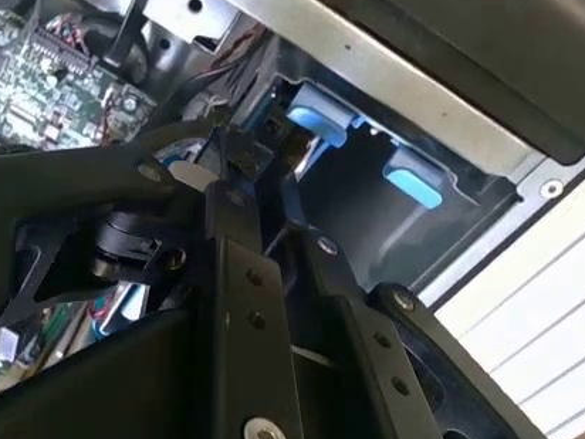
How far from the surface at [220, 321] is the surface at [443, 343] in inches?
2.0 inches
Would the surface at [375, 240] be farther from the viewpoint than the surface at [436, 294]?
yes
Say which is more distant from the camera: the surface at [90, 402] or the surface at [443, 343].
the surface at [443, 343]
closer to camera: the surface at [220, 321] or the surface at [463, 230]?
the surface at [220, 321]
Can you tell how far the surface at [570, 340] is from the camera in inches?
15.5 inches
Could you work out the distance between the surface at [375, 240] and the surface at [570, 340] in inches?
9.8 inches
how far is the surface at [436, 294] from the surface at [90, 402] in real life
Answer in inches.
4.6 inches
